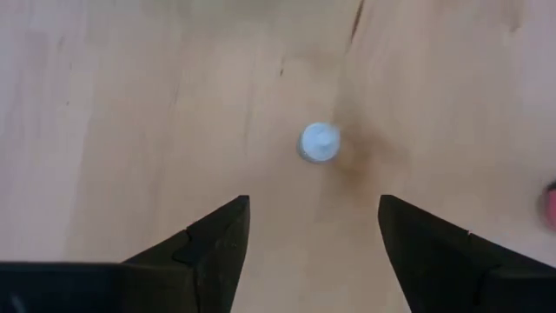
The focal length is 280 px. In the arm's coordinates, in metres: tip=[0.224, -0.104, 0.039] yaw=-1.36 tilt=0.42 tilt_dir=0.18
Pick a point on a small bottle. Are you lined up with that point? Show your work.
Small bottle: at (319, 138)
Where the gripper would land: (298, 199)
Gap right in the picture ~ 0.010 m
Gap up in the picture ~ 0.032 m
Picture right, in the arm's axes = (cos(yaw), sin(yaw)) = (cos(-1.36), sin(-1.36)) = (0.209, -0.978)
Picture up, in the arm's axes = (-sin(yaw), cos(yaw)) = (0.978, 0.209)
Move = gap right * picture right + gap up * picture up = 0.010 * (0.209, -0.978) + 0.032 * (0.978, 0.209) = (0.033, -0.003) m
Target = tip + move = (0.224, -0.104) + (0.033, -0.003) = (0.257, -0.107) m
Distance to move = sqrt(0.033**2 + (-0.003)**2) = 0.033 m
Lined up (within 0.02 m)? 0.033 >= 0.02, so no
